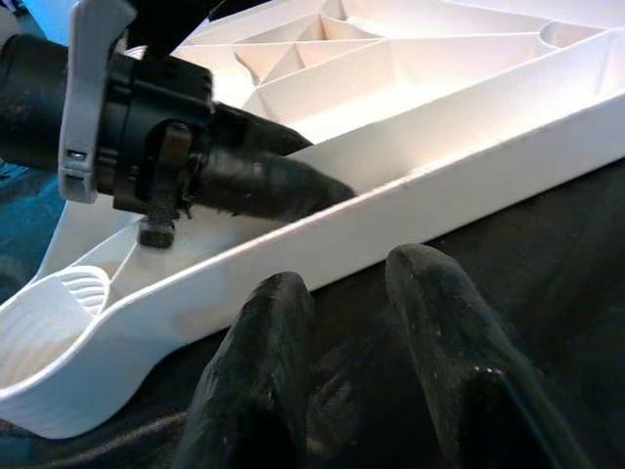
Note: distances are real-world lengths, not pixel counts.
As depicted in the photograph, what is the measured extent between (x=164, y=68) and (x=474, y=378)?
0.436ft

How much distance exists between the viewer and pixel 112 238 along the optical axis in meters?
0.164

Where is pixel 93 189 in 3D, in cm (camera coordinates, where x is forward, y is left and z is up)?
(13.9, 7.8, 1.5)

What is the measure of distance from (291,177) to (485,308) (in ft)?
0.314

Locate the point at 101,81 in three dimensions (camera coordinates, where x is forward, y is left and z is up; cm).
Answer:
(11.7, 6.3, 4.5)

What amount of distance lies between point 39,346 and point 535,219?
0.648 ft

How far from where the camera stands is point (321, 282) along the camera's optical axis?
0.476 ft

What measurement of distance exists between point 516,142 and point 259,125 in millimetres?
97

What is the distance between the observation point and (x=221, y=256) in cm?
12.6

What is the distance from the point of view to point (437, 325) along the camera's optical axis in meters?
0.066

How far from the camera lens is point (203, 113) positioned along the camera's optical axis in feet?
0.448

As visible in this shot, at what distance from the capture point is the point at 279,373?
6.3 cm

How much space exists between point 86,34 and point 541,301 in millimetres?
163

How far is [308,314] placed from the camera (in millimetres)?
86

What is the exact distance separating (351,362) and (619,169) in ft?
0.472

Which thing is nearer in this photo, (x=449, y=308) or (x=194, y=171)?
(x=449, y=308)

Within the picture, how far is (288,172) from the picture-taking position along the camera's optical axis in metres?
0.149

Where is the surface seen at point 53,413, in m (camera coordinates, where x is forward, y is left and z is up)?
(0.127, 0.084, -0.059)

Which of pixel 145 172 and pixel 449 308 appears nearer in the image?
pixel 449 308

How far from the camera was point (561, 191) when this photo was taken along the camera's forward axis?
6.57 inches

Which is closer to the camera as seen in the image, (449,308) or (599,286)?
(449,308)
